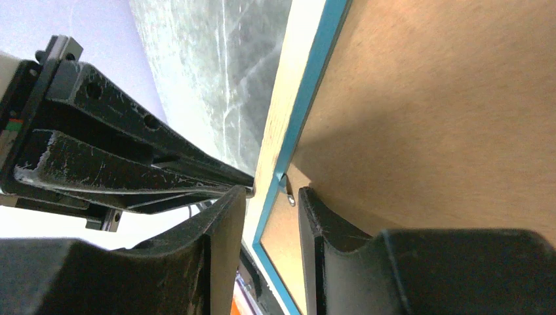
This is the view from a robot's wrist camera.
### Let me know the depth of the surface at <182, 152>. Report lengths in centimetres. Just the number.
16.5

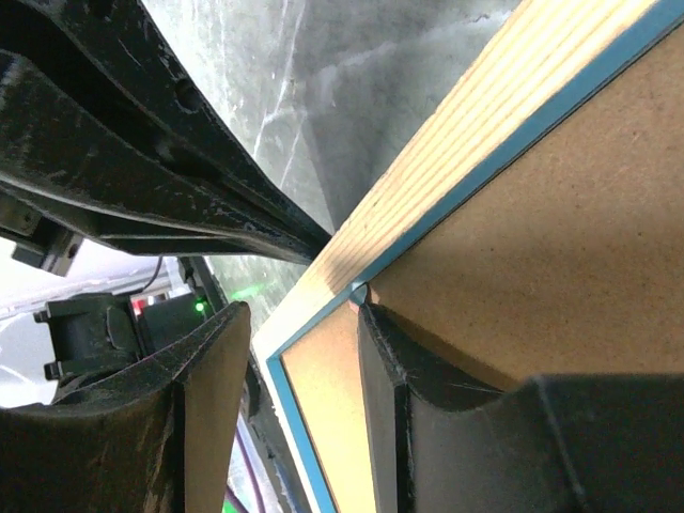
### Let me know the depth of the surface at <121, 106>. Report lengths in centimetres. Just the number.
11.1

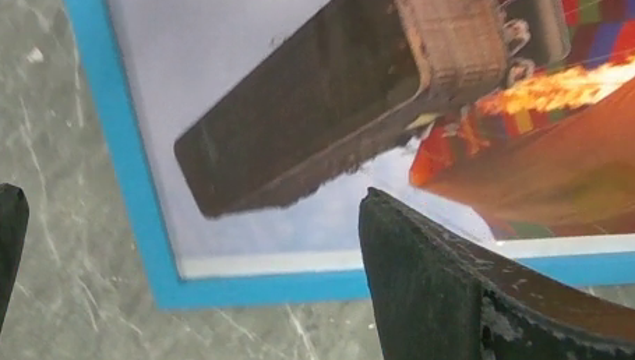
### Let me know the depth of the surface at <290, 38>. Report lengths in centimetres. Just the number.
31.4

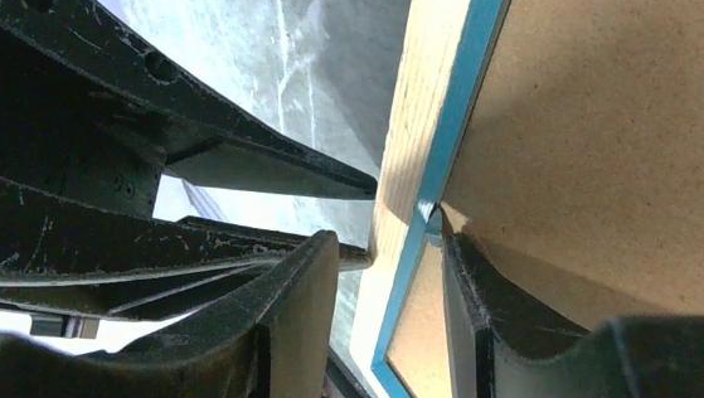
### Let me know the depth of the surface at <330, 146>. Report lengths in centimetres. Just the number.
23.0

